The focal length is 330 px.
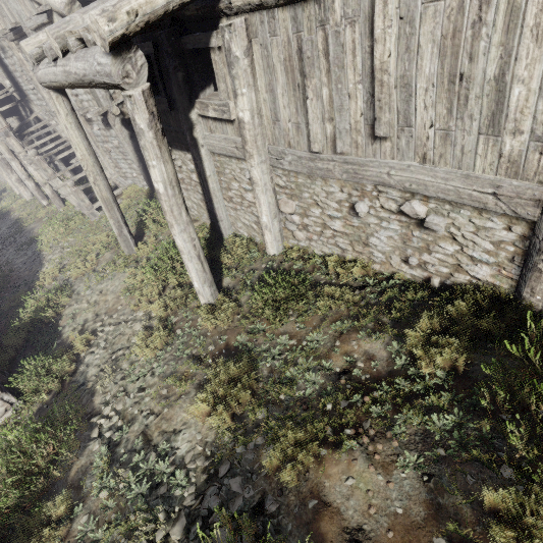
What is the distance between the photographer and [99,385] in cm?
642

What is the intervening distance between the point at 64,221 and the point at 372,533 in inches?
579

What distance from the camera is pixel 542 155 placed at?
337cm

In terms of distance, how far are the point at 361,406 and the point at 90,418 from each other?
4978 millimetres

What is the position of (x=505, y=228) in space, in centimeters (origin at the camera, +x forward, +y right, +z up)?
(406, 288, 53)

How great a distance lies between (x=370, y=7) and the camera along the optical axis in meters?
3.69

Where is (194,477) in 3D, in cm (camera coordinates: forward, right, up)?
(424, -100, -263)

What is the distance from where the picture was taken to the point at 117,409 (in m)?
5.88

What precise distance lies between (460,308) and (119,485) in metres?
5.34

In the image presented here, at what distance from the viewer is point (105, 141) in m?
12.8

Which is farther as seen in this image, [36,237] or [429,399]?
[36,237]

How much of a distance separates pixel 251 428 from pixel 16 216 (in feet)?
63.2

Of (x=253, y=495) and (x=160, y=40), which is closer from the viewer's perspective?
(x=253, y=495)

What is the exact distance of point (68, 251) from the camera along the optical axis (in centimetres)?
1215

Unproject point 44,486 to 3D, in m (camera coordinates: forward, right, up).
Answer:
(4.93, -3.42, -3.23)

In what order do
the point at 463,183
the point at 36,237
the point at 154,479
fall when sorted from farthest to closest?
1. the point at 36,237
2. the point at 154,479
3. the point at 463,183

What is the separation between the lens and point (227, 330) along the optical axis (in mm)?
6330

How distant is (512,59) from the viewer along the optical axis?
10.1 feet

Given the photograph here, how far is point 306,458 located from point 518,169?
3940 mm

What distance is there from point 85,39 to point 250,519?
685 cm

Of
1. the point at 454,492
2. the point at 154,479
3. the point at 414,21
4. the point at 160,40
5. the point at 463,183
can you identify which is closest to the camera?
the point at 454,492

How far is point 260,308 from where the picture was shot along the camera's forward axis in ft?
20.8

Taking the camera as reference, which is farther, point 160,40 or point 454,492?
point 160,40
